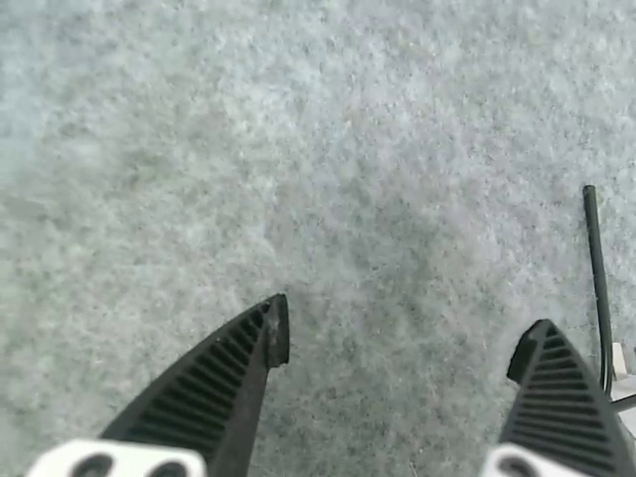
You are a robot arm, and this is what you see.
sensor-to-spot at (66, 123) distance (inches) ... 4.8
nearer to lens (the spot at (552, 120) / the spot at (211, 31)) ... spot at (211, 31)
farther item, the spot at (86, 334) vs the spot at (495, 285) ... spot at (495, 285)
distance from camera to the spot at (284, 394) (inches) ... 5.5
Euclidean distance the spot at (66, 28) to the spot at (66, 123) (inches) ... 1.1
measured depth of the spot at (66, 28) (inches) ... 4.9
